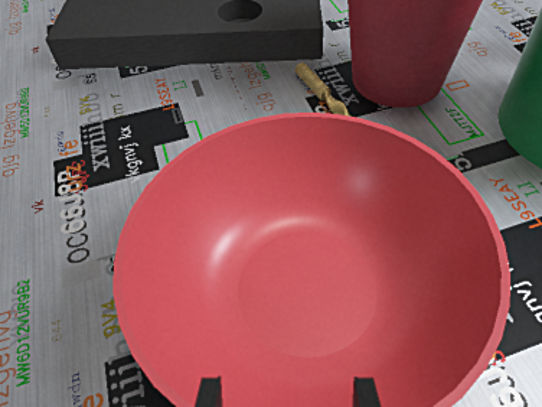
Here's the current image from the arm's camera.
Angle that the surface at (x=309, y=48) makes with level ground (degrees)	90 deg
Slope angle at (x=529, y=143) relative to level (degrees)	90 deg
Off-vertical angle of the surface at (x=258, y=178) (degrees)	39 deg
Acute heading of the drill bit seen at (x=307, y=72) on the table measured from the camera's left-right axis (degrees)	63 deg
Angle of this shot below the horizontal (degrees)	51 deg
